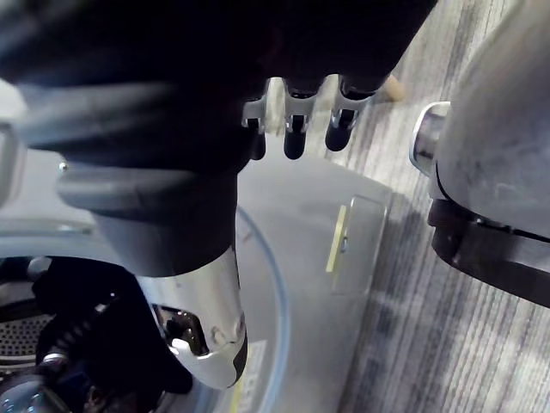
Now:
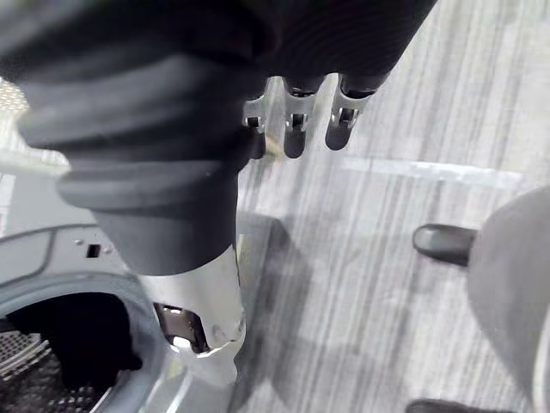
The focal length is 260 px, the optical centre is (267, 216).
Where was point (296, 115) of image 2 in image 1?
on the gripper
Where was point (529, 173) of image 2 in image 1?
out of view
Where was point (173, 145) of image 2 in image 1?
on the gripper
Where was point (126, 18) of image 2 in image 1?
on the gripper
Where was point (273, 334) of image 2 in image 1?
[394, 373]
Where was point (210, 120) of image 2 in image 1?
on the gripper
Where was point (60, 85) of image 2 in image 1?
on the gripper
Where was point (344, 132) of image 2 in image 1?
on the gripper
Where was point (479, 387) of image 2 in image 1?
out of view
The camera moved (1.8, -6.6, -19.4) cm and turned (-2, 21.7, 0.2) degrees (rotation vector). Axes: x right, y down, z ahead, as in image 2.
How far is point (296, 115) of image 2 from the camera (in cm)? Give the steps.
Match in image 1: it moves with the camera, so can't triangulate
Depth by eye ≈ 16.3 cm
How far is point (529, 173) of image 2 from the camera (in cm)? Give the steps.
Match in image 1: out of view, so can't triangulate
Depth by eye ≈ 46.2 cm
